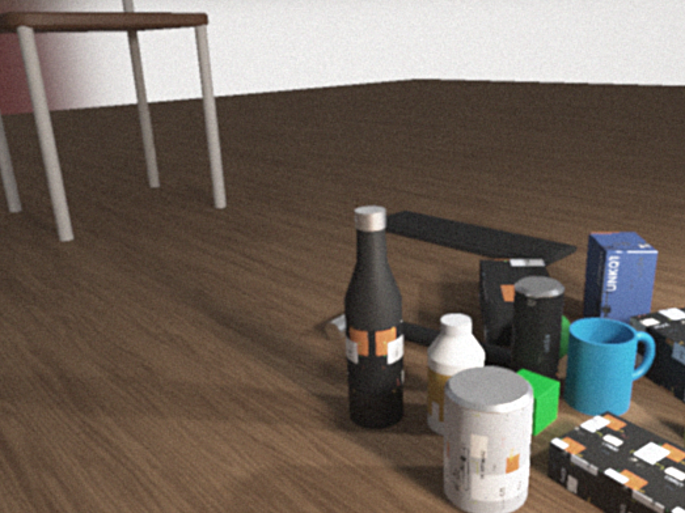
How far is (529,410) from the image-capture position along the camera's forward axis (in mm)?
521

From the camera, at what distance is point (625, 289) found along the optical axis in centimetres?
81.8

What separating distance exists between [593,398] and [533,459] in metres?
0.11

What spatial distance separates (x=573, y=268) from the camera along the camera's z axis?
1.11 metres

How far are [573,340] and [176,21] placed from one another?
117.6cm

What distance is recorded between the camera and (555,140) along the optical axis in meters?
2.47

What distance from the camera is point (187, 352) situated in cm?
87.3

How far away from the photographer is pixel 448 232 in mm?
1298

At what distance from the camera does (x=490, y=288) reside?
86.9 cm

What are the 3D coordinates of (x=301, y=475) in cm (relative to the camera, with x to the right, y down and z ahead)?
(-3.8, 20.9, 61.0)

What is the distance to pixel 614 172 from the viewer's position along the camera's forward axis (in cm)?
187.2

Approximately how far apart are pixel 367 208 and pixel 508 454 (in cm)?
26.6

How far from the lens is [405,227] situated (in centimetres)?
134.8

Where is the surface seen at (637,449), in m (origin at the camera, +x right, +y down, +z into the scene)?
(0.261, 0.171, 0.555)

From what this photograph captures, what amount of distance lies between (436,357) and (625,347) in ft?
0.65

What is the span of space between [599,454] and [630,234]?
1.358 feet

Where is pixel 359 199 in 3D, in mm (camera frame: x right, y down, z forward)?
(45, -147, 1674)

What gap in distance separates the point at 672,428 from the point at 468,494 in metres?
0.26
